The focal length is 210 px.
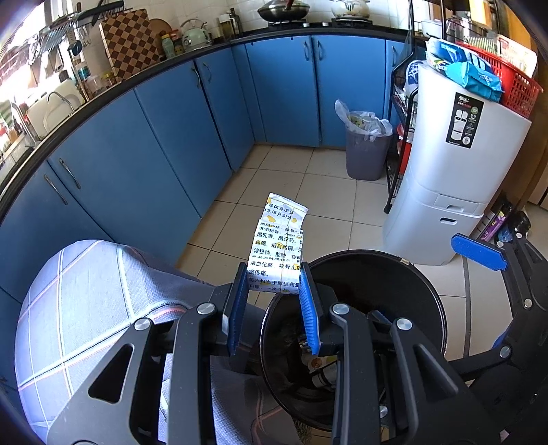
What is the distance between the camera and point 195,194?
949mm

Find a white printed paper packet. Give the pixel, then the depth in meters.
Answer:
(278, 246), 0.122 meters

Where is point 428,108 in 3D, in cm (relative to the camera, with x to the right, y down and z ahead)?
(38.5, -27.8, 36.3)

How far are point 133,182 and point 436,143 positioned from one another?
3.028ft

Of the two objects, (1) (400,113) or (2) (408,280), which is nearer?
(2) (408,280)

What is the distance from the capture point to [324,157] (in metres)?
1.259

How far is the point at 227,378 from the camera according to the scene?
0.148 m

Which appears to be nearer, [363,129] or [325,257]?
[325,257]

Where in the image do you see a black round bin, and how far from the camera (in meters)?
(425, 291), 0.204 meters

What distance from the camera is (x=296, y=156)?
1.304 m

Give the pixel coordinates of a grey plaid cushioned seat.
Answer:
(89, 308)

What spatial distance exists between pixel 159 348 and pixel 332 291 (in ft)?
0.265

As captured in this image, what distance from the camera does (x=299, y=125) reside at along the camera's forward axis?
1.204 metres

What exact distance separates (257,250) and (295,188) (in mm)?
1031

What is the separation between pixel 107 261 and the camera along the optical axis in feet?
0.688

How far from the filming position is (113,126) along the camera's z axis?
471 mm

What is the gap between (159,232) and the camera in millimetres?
772

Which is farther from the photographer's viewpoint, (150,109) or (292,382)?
(150,109)

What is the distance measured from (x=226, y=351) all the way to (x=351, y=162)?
113.5cm

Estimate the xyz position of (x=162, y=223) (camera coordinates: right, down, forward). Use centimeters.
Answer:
(-45.3, 1.3, 77.8)
